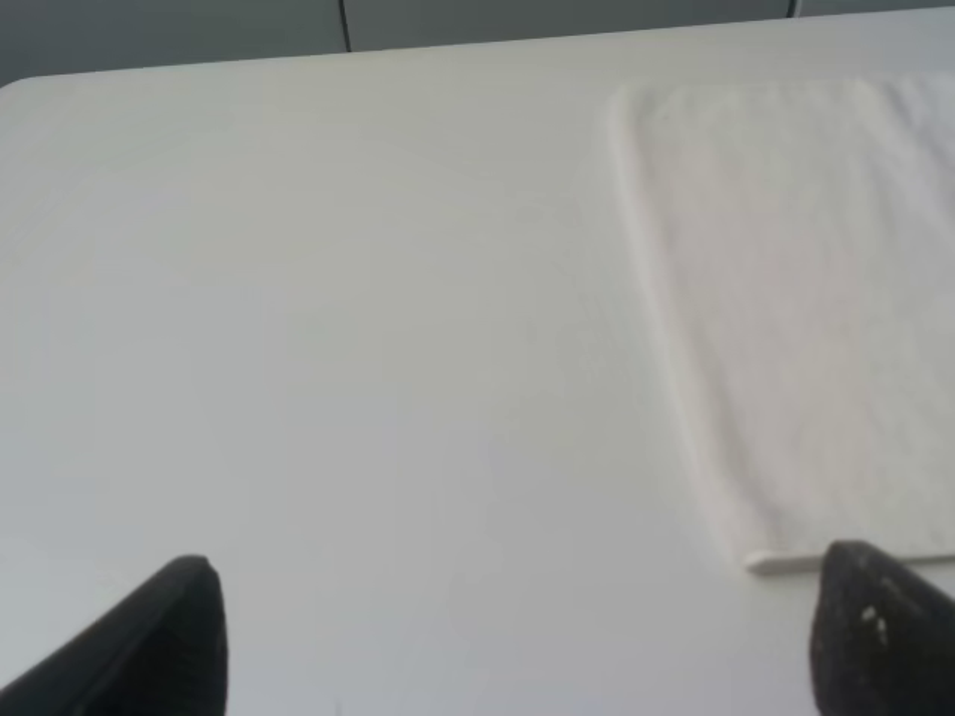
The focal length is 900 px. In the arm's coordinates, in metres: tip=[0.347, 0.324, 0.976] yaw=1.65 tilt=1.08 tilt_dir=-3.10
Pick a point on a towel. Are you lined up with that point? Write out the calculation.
Towel: pixel (806, 299)
Where the gripper would land, going straight down: below the image
Error right in the image ≈ 0.194 m
Error up in the image ≈ 0.288 m
Image right, in the arm's axes = (cos(yaw), sin(yaw)) = (cos(1.65), sin(1.65)) = (-0.079, 0.997)
Image up, in the arm's axes = (-sin(yaw), cos(yaw)) = (-0.997, -0.079)
Move = error right · image right + error up · image up = 0.194 · (-0.079, 0.997) + 0.288 · (-0.997, -0.079) = (-0.302, 0.171) m
Goal = tip + move = (0.347, 0.324) + (-0.302, 0.171) = (0.045, 0.495) m
Distance to move = √((-0.302)² + 0.171²) = 0.347 m
Lined up (within 0.02 m)? 0.347 ≥ 0.02, so no
